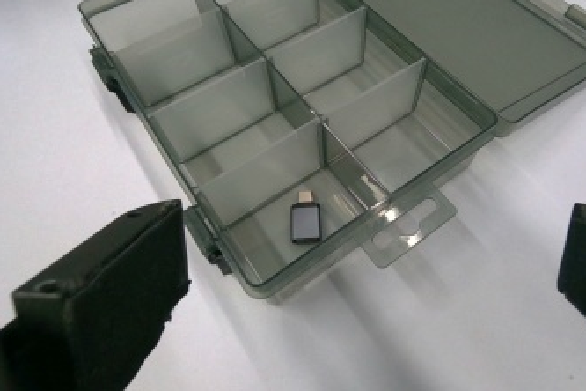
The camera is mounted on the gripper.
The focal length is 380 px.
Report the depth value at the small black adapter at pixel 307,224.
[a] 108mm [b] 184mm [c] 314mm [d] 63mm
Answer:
[b]
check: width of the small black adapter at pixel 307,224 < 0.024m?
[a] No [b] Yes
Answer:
[b]
